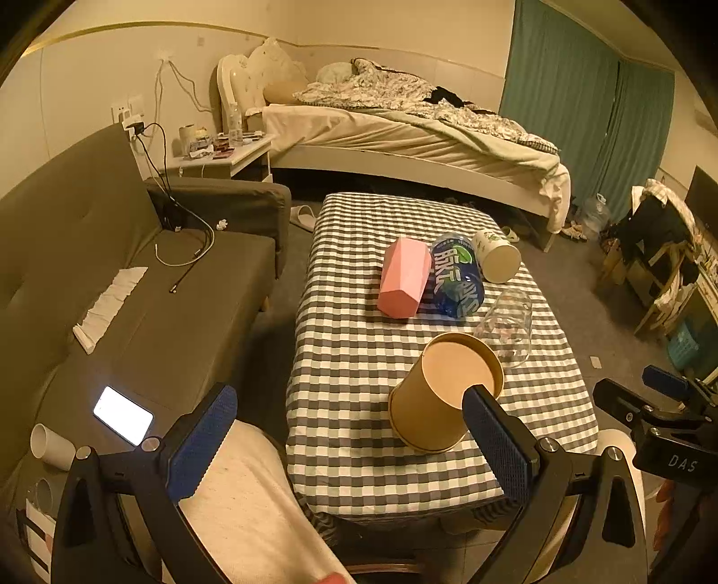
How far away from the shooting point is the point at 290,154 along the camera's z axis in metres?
1.33

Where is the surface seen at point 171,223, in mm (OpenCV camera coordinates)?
(-635, -299, 806)

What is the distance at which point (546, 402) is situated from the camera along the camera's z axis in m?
0.27

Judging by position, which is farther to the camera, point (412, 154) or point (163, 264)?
point (412, 154)

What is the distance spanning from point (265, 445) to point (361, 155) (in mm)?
1431

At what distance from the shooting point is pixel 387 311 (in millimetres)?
336

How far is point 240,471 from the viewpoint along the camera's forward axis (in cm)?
18.1

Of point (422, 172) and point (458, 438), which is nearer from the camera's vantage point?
point (458, 438)

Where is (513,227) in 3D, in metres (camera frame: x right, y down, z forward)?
(1.122, -0.537, 1.587)

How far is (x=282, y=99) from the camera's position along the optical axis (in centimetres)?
129.0

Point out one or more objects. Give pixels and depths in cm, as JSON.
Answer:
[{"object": "lit phone", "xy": [122, 414], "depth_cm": 37.2}, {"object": "grey sofa", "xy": [135, 288], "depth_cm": 60.5}]

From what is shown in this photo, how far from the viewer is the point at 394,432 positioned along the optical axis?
243mm

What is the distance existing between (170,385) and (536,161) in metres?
1.81

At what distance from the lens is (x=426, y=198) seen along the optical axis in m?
1.66

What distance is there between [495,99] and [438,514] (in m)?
3.27

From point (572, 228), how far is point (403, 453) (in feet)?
8.40

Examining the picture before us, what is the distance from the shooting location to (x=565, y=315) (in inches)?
44.27

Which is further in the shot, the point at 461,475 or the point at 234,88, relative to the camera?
the point at 234,88
